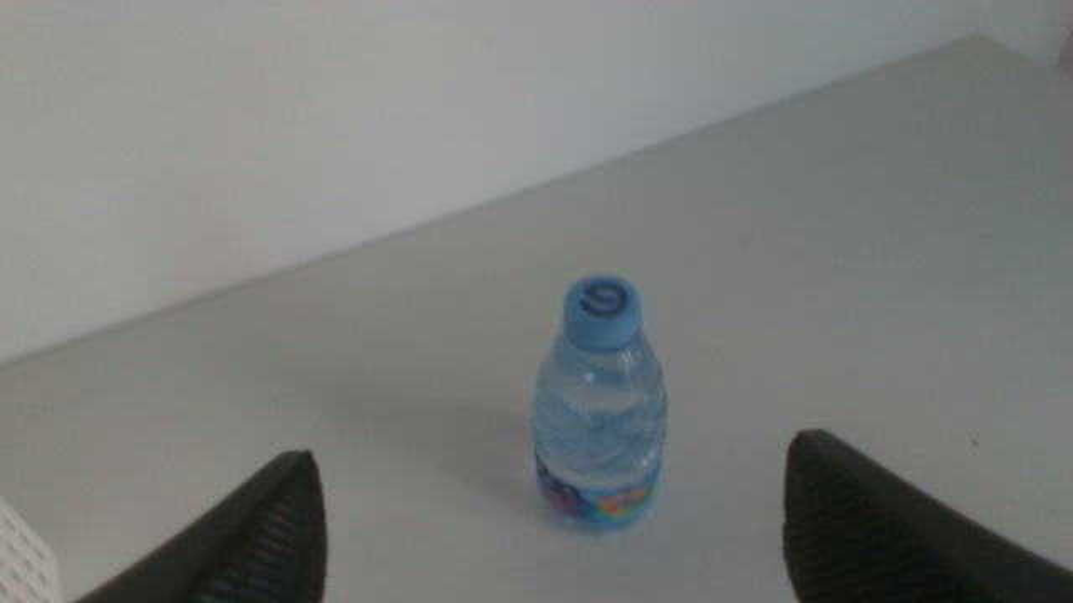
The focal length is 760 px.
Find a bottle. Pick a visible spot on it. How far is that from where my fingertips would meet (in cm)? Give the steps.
Where the fingertips would meet: pixel (561, 499), depth ≈ 11.9 cm
Bottle: pixel (599, 411), depth ≈ 32.0 cm
Ahead = object depth − fingertip depth = 32.0 − 11.9 = 20.1 cm
Right of the fingertips ≈ 2.3 cm
Down from the fingertips ≈ 1.5 cm
Straight-line distance = √(ahead² + right² + down²) = √(20.1² + 2.3² + 1.5²) = 20.3 cm
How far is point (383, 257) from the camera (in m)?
0.569
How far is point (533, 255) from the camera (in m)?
0.559
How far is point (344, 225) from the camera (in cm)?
54.8
